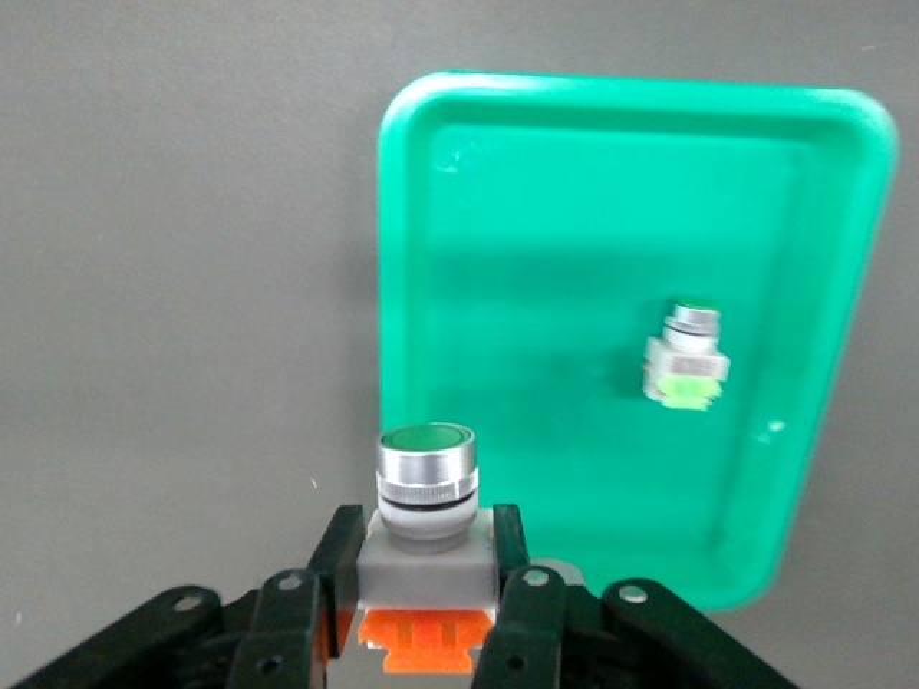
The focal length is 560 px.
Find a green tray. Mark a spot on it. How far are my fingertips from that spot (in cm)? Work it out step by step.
Where the fingertips would meet: pixel (428, 560), depth ≈ 16.4 cm
Green tray: pixel (553, 207), depth ≈ 31.6 cm
Ahead = object depth - fingertip depth = 31.6 - 16.4 = 15.2 cm
Right of the fingertips ≈ 6.1 cm
Down from the fingertips ≈ -14.4 cm
Distance = √(ahead² + right² + down²) = √(15.2² + 6.1² + (-14.4)²) = 21.8 cm
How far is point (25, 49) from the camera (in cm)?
29.0
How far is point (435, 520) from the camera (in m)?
0.14
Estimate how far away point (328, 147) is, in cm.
30.6
